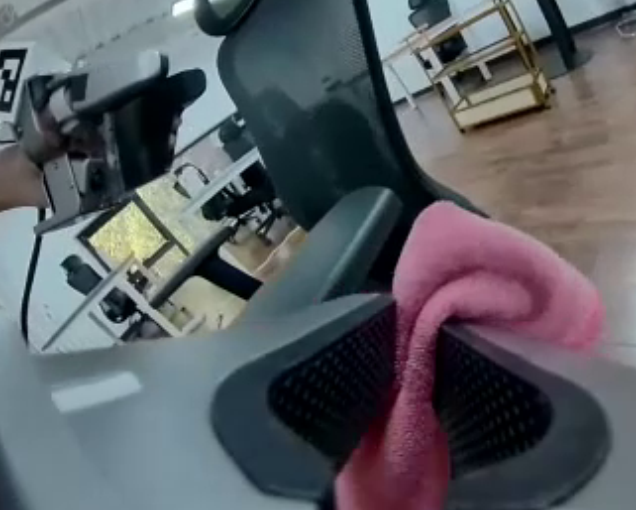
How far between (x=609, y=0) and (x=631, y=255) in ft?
8.771

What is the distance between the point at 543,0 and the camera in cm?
106.2

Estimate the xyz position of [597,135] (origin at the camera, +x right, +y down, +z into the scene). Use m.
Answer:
(1.156, -0.427, 0.821)

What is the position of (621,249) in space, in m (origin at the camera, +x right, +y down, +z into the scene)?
(0.806, 0.054, 0.569)

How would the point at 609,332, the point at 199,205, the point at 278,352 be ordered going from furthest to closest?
the point at 199,205 > the point at 609,332 > the point at 278,352

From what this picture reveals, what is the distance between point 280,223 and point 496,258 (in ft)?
10.181

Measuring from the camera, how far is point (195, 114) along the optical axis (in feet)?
13.248

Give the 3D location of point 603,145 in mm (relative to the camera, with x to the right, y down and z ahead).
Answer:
(1116, -359, 776)

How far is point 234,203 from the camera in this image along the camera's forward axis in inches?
115.14

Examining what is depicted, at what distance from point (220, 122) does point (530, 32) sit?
426.2cm

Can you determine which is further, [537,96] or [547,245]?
[537,96]

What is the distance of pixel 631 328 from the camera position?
18.55 inches

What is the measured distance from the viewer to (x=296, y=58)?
17.72 inches

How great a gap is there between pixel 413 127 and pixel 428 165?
106.1 centimetres

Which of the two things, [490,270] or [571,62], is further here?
[571,62]

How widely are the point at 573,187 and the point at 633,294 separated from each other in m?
0.507

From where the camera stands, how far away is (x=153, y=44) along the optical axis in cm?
312.1

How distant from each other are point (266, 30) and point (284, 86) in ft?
0.371

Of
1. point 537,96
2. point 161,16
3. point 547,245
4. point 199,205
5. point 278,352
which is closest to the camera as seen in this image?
point 278,352

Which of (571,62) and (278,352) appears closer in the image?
(278,352)

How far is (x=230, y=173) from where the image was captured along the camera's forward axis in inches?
88.79

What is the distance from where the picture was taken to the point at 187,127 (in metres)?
4.042

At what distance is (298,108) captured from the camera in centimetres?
51.9
